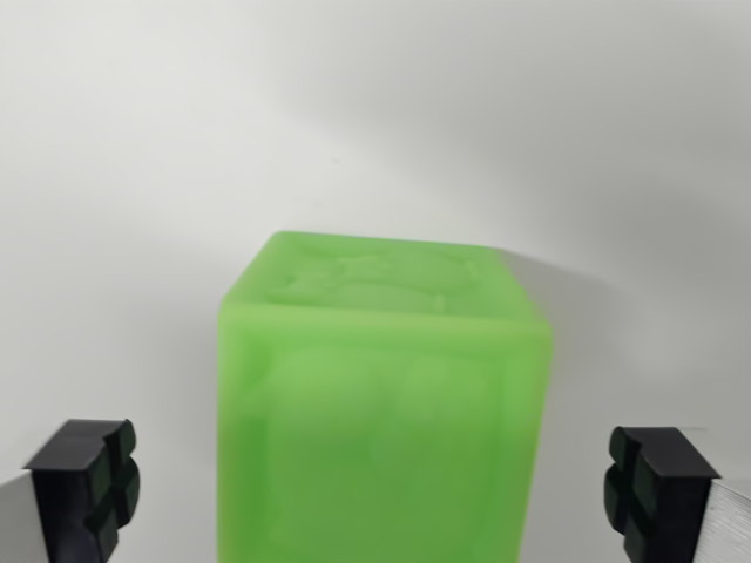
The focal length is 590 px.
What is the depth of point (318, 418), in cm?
10.0
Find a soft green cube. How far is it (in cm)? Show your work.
Pixel: (384, 363)
Edge pixels: (220, 397), (543, 397)
Size in the image = 543 - 220 = 323 px
Actual size ≈ 5.4 cm
Depth = focal length * actual size / size in the image = 590 * 5.4 / 323 = 9.9 cm
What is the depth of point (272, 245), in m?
0.135
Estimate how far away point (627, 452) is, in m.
0.103
